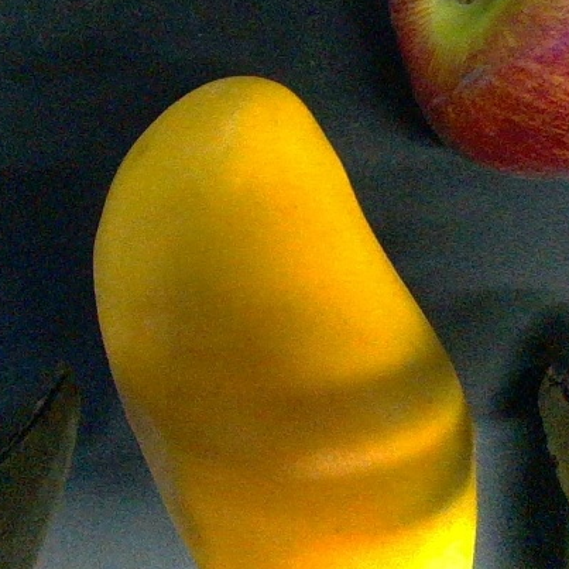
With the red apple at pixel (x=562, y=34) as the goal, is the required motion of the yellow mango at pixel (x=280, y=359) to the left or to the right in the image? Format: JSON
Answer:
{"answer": "right"}
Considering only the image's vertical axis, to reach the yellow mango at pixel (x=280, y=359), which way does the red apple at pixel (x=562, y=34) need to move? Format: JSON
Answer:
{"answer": "down"}
